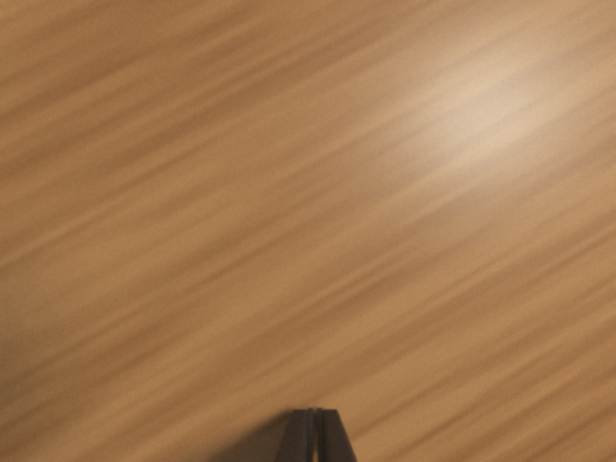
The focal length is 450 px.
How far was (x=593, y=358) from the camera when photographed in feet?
0.357

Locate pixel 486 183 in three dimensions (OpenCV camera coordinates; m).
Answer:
(0.042, -0.011, 0.105)

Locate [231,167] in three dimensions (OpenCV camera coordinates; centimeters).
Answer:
(-1.7, -1.4, 9.9)

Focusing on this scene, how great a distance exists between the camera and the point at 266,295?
0.100 meters

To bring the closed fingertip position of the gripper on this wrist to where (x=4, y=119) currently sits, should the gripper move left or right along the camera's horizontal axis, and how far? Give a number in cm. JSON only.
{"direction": "left", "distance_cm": 6.5}

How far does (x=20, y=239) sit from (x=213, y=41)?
5.9cm

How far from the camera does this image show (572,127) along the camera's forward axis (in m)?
0.107

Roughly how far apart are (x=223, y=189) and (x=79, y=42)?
0.043m

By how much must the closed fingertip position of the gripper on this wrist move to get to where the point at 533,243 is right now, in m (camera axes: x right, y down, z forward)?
(0.052, -0.039, 0.006)

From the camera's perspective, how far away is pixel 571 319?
0.108 meters

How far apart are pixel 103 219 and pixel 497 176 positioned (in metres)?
0.089

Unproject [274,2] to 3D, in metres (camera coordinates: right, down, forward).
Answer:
(-0.007, -0.050, 0.099)

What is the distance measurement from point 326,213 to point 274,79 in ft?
0.104

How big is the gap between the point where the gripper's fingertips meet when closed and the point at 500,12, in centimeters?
10.3

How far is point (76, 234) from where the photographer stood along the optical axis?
96mm

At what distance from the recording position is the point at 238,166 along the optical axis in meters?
0.099

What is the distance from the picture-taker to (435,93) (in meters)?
0.103

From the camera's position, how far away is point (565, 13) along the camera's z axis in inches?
4.19

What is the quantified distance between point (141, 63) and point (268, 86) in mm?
27

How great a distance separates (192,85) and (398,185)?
5.1 cm

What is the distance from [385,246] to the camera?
103mm
